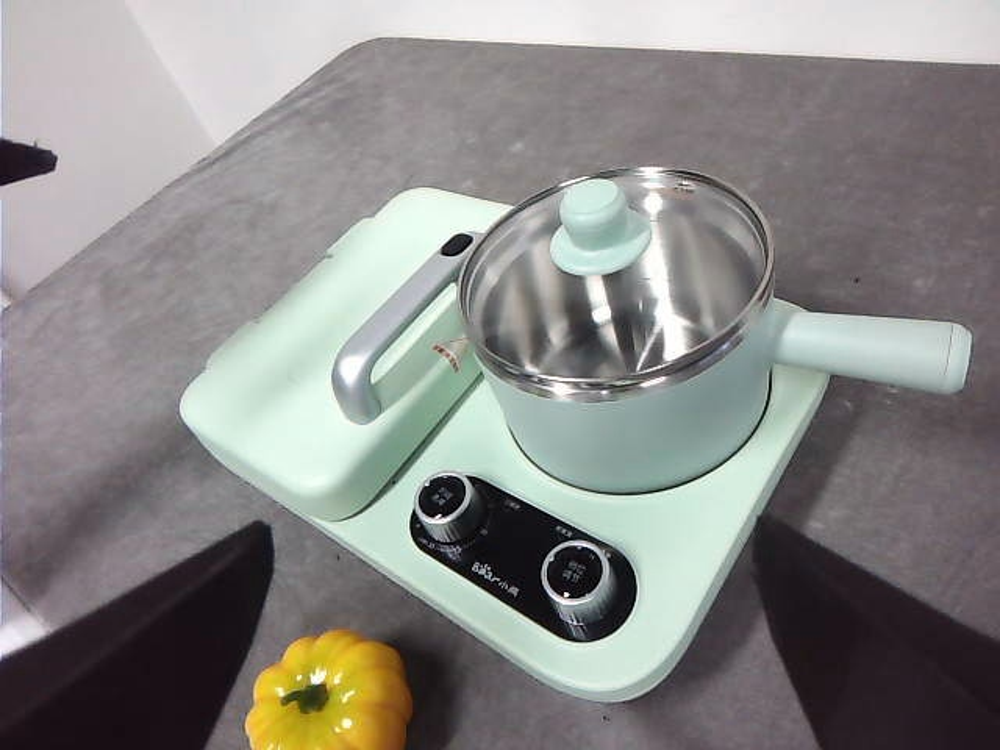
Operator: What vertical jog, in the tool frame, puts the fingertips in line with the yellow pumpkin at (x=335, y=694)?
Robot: 19.9 cm down.
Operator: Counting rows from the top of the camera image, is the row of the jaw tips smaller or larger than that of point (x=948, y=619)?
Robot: Smaller.
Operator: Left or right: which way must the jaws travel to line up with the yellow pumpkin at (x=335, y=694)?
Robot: Left.
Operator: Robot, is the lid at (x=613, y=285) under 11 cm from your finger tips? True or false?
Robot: False.
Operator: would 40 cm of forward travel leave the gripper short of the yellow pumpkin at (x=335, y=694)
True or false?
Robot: False.
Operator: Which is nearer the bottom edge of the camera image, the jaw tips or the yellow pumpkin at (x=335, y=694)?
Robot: The yellow pumpkin at (x=335, y=694).
